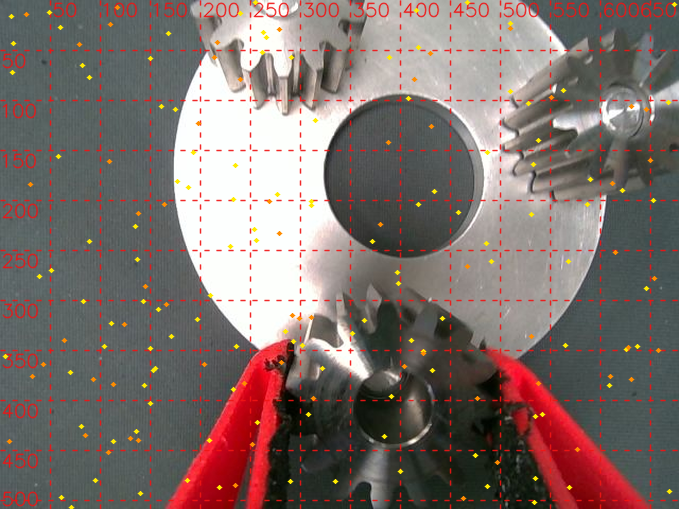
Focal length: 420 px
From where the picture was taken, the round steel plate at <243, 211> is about 124 millimeters away.
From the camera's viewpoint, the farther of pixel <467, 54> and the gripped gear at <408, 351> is pixel <467, 54>.
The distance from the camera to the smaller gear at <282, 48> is 101 millimeters.
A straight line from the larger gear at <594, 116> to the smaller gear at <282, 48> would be 83 millimeters long.
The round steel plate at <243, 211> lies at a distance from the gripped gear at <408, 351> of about 70 millimeters.
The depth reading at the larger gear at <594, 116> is 108 millimeters.
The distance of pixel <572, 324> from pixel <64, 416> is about 168 millimeters.
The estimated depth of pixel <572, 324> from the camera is 144 millimeters.
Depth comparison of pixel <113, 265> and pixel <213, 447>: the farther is pixel <113, 265>.
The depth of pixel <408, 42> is 129 millimeters.
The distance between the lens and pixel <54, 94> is 121 millimeters.
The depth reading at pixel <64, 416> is 125 millimeters.
